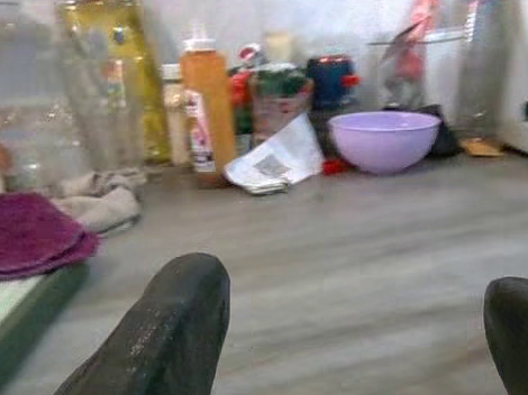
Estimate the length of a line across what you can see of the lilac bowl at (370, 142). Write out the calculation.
True size ≈ 12.2 cm
Edges: (335, 142), (433, 142)
Size in the image = 433 − 335 = 98 px
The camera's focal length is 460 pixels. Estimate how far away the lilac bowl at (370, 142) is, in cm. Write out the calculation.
Depth = focal length × true size / size in the image = 460 × 12.2 / 98 = 57.3 cm
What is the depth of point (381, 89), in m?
0.69
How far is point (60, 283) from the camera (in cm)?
31.6
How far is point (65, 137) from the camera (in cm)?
55.8
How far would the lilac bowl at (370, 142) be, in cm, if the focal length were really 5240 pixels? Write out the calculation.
Depth = focal length × true size / size in the image = 5240 × 12.2 / 98 = 652.3 cm
